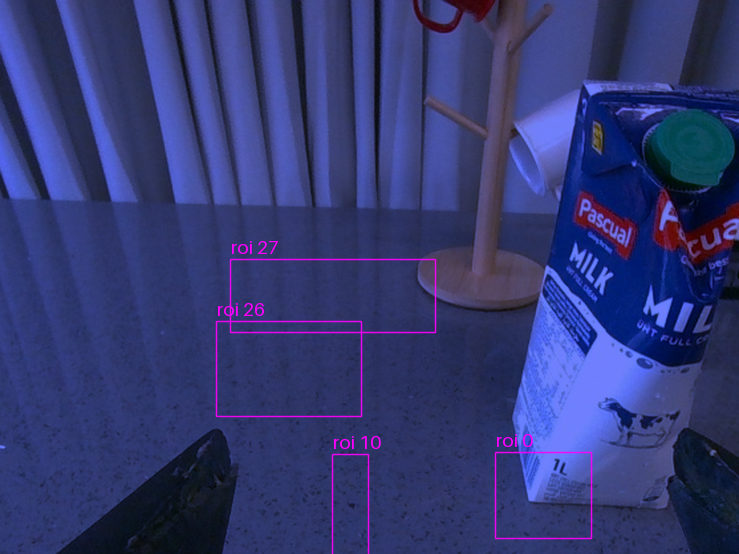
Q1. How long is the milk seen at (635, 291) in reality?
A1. 0.200 m.

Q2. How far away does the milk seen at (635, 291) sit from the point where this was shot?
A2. 0.209 m.

